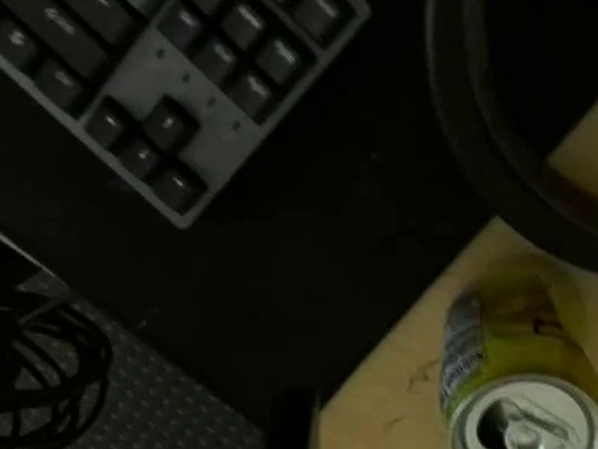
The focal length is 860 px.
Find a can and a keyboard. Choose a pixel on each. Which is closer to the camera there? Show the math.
Can: pixel (532, 369), depth ≈ 28.9 cm
Keyboard: pixel (141, 41), depth ≈ 35.8 cm
Compare the depths: 28.9 < 35.8
Closer to the camera: can
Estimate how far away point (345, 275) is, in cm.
40.9
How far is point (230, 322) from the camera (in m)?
0.423
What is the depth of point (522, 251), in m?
0.398
